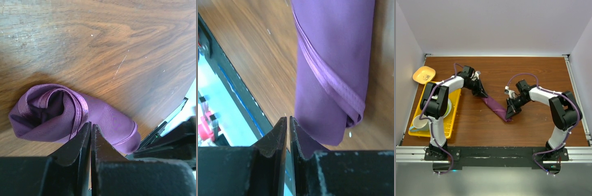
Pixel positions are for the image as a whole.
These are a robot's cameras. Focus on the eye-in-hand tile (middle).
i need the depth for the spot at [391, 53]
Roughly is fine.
approximately 108 mm

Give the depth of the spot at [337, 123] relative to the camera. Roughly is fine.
approximately 128 mm

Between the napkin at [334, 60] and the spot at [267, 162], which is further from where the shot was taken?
the napkin at [334, 60]

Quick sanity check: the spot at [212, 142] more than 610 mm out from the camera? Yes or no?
yes

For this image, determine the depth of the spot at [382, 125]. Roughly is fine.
approximately 135 mm

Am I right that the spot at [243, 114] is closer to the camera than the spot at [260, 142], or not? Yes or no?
no

